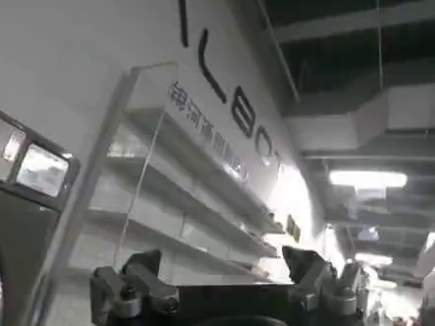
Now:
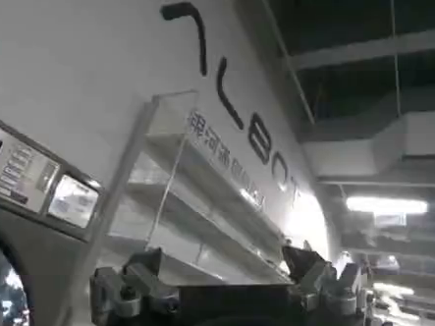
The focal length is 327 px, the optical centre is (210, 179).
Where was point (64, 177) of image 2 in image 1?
[31, 146]
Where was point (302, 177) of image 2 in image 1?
[286, 151]
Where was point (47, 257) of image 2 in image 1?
[17, 226]
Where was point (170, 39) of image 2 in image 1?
[148, 8]
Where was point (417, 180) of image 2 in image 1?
[398, 153]
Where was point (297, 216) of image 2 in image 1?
[280, 190]
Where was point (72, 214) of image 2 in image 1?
[41, 183]
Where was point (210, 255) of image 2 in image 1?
[193, 228]
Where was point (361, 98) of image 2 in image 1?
[345, 72]
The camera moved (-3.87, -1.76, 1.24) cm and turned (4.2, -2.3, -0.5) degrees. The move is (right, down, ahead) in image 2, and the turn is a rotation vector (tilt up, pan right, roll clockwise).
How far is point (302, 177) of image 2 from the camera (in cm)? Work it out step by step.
Same point in image 1: (286, 151)
Lens distortion: small
With the camera's turn undone = (286, 151) rotated by (-4.2, 2.3, 0.5) degrees = (300, 176)
Shift in x = 300 - 302 = -2 px, too small to triangulate
Depth: about 536.3 cm
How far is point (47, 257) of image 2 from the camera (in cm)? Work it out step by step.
Same point in image 1: (17, 226)
Lens distortion: small
With the camera's turn undone = (17, 226) rotated by (-4.2, 2.3, 0.5) degrees = (31, 248)
Shift in x = 31 - 47 = -16 px
Pixels from centre = 31 - 210 = -179 px
Depth = (focal length * move right - pixels from centre * move ahead) / shift = (327 * (-3.87) - (-179) * 1.24) / (-16) = (-1265.49 - (-221.96)) / (-16) = -1043.53 / (-16) = 65.2 cm
